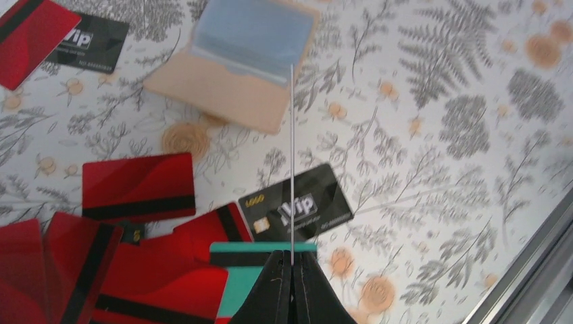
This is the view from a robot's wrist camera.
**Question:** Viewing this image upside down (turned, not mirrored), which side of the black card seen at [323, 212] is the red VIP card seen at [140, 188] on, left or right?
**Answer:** right

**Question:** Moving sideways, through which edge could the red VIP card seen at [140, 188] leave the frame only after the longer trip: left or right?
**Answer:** right

